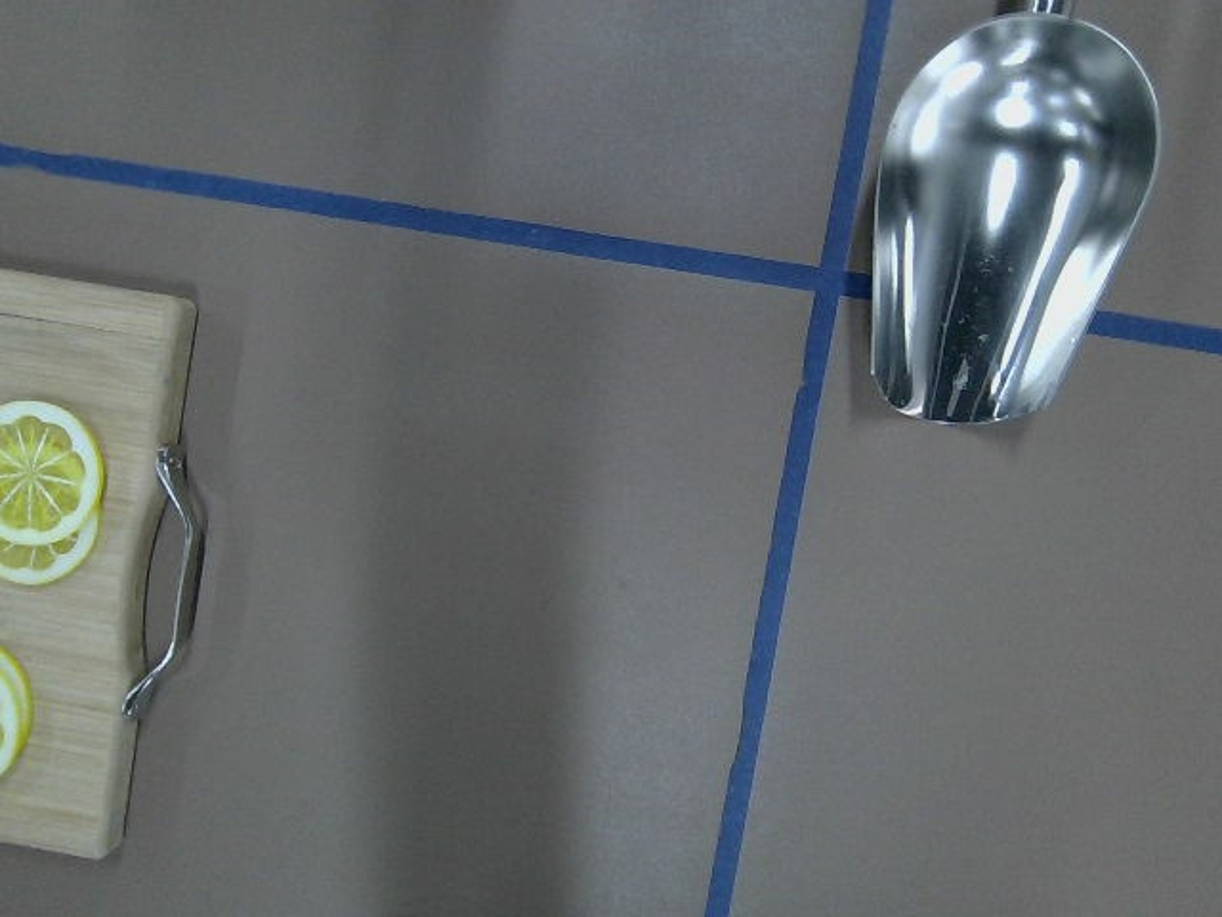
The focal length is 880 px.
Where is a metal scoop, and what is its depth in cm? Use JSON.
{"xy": [1020, 151], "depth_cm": 32.1}
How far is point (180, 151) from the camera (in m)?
0.37
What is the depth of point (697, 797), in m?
0.37
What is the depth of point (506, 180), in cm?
36.5
